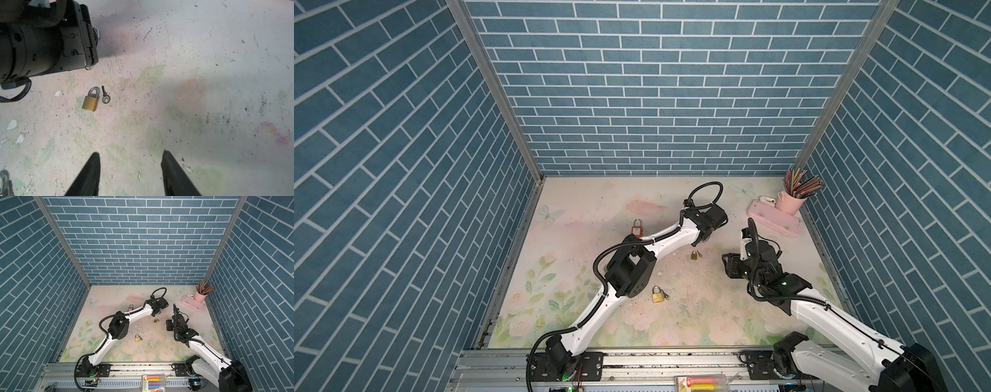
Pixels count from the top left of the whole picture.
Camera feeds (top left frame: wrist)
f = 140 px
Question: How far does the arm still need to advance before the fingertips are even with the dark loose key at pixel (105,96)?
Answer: Approximately 13.0 cm.

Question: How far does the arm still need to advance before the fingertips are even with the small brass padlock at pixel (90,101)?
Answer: Approximately 12.2 cm.

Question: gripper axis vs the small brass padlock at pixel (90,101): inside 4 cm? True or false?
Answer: False.

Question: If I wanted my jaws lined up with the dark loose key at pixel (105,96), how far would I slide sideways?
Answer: It's 3.6 cm left.

